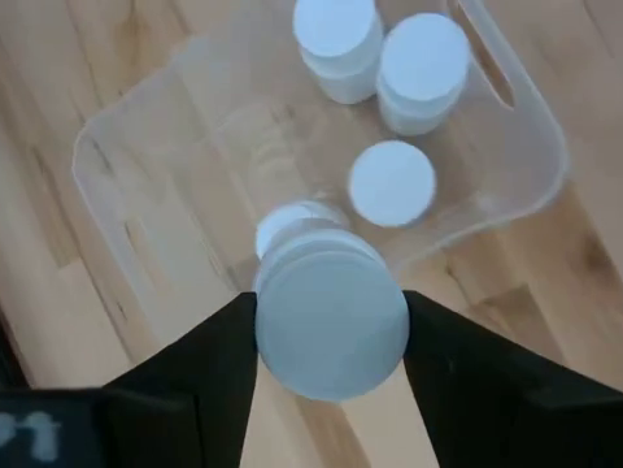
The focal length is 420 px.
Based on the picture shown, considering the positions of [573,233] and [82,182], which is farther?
[82,182]

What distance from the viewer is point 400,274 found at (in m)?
0.254

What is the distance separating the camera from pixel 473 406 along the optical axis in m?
0.070

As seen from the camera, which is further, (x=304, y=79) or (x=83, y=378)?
(x=83, y=378)

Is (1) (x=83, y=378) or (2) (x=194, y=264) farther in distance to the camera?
(1) (x=83, y=378)

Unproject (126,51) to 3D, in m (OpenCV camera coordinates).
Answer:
(-0.127, -0.125, 0.282)

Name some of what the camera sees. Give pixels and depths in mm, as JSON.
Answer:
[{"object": "white cylindrical pill bottle", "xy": [329, 319], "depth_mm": 94}]

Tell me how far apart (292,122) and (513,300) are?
0.167 metres

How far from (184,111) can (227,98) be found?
3.1 cm

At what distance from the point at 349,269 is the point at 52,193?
0.292 m

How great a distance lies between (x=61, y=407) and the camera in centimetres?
3.4

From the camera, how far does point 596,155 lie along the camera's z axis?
0.749ft

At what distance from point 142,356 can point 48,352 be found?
0.272 ft

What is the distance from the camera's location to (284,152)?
264mm

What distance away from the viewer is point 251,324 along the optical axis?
91 millimetres

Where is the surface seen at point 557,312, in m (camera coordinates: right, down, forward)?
(0.137, 0.044, 0.238)

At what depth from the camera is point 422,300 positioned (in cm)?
9.8

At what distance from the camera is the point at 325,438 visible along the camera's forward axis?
0.271 m
